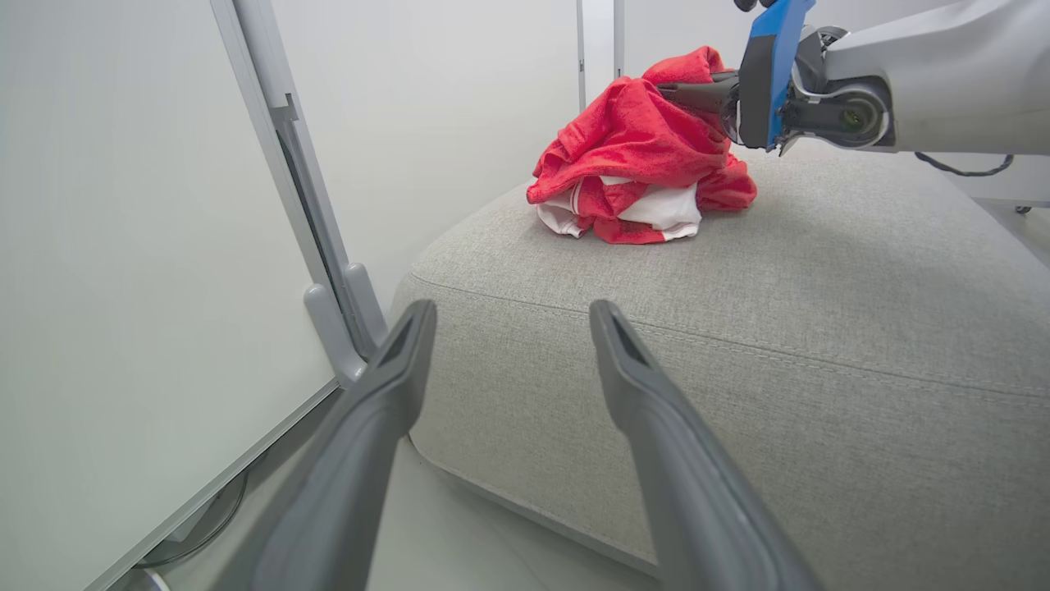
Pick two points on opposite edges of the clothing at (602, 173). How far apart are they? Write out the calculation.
True size ~ 16.5 cm
Endpoints: (527, 199), (723, 132)
Size in the image = sqrt((723 - 527)**2 + (199 - 132)**2) = 207 px
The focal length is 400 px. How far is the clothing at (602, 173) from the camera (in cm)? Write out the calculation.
Distance from the camera = focal length * true size / size in the image = 400 * 16.5 / 207 = 31.9 cm
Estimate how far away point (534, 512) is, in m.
0.392
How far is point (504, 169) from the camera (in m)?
1.014
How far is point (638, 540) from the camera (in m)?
0.326
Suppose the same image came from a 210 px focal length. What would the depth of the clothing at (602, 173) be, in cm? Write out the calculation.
Distance from the camera = focal length * true size / size in the image = 210 * 16.5 / 207 = 16.7 cm
